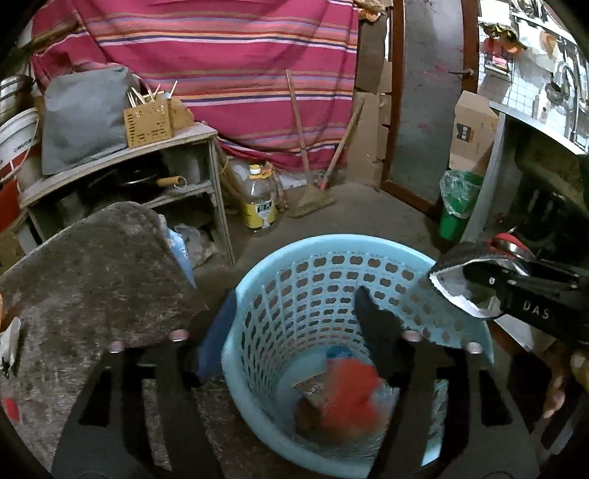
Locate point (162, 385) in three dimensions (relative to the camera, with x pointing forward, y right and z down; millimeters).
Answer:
(48, -39, 45)

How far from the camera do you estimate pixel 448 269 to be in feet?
0.42

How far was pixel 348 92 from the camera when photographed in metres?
1.25

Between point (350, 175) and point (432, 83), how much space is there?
91.4cm

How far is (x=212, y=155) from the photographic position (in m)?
0.67

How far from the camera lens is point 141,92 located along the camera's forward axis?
665 mm

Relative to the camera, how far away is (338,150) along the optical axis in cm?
141.3

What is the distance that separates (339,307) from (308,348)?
0.321ft

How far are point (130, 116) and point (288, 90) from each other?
85.6 cm

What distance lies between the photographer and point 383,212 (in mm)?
1341

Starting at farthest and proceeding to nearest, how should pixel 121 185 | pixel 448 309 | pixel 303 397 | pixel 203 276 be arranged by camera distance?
pixel 203 276
pixel 121 185
pixel 303 397
pixel 448 309

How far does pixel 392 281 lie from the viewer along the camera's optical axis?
27.0 centimetres

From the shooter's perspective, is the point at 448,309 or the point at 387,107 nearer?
the point at 448,309

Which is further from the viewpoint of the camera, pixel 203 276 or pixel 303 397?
pixel 203 276

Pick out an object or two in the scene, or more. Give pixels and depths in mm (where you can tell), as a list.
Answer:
- oil bottle [260, 206]: 1032 mm
- light blue perforated basket [258, 291]: 212 mm
- wooden shelf [122, 166]: 616 mm
- broom [313, 199]: 1322 mm
- grey fuzzy mat [92, 276]
- green bin [457, 203]: 744 mm

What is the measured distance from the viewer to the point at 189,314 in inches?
7.23

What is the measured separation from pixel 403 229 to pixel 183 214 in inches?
45.34

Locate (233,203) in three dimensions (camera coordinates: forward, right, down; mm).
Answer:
(1122, -312, -160)
